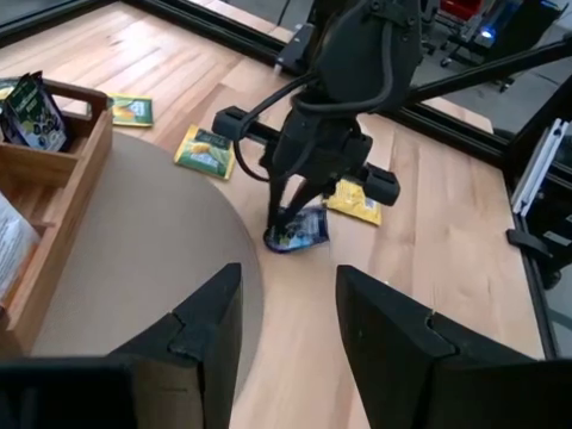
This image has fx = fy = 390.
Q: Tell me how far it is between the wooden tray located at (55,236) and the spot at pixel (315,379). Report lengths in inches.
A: About 9.0 inches.
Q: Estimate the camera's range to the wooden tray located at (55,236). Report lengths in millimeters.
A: About 266 millimeters.
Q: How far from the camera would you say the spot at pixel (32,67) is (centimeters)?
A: About 45.6 centimeters.
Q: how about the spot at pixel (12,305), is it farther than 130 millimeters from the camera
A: Yes.
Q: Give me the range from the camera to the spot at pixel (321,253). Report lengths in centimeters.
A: About 40.9 centimeters.
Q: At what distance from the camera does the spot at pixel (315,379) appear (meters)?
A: About 0.314 meters.
